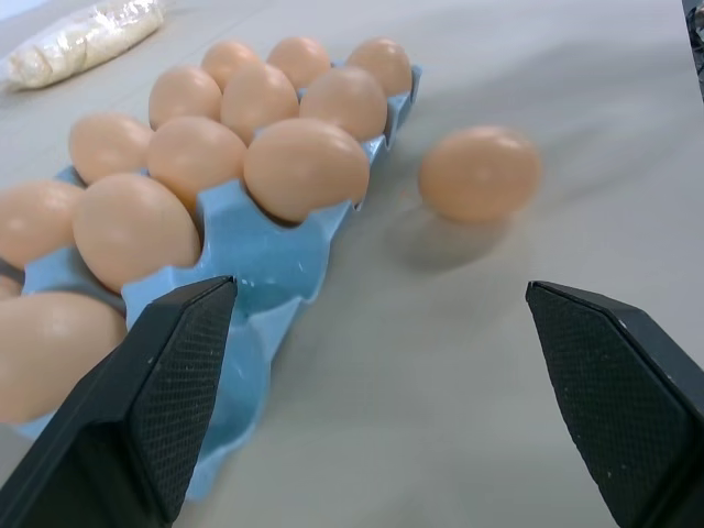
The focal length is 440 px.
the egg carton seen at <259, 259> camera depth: 16.4cm
